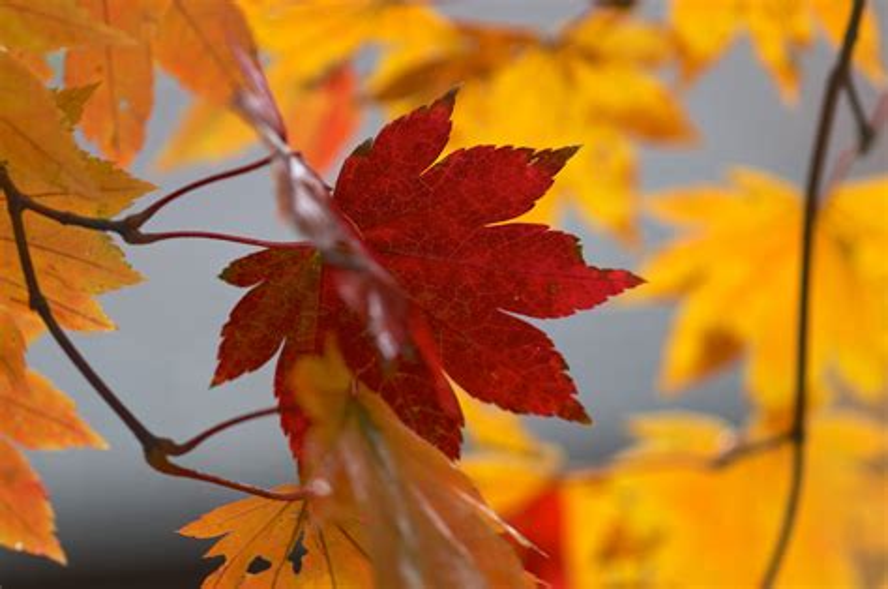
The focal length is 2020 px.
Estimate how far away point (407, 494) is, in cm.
32.9
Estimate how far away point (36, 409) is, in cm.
39.6
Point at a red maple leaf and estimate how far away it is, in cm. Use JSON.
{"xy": [435, 282], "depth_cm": 37.0}
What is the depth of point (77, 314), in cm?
37.6
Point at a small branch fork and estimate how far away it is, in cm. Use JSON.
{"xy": [141, 218], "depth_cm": 35.3}
